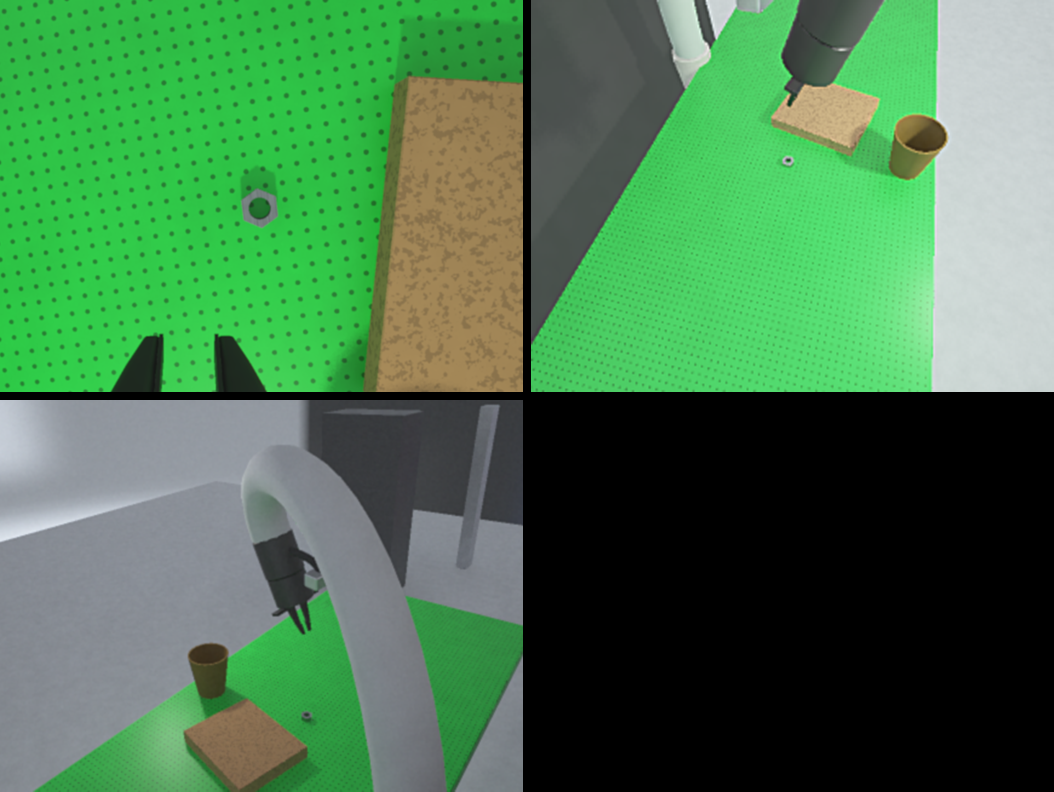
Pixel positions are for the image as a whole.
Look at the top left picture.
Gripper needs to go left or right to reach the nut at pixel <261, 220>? right
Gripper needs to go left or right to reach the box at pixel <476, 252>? right
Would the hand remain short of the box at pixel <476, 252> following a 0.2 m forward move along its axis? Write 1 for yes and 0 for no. 0
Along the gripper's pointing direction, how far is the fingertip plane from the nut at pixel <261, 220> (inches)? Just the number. 6
